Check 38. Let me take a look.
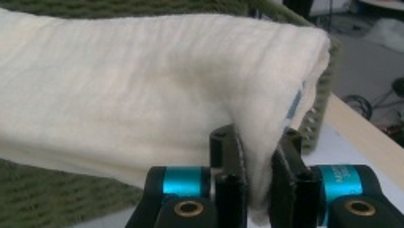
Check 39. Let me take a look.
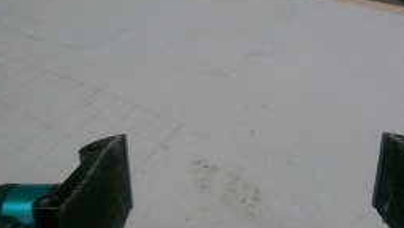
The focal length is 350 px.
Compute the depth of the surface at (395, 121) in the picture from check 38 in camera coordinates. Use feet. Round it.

5 feet

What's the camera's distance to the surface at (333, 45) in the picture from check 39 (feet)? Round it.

1 foot

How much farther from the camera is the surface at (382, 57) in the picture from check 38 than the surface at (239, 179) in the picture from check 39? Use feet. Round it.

6 feet

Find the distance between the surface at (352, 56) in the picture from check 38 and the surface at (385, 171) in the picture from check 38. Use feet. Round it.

6 feet

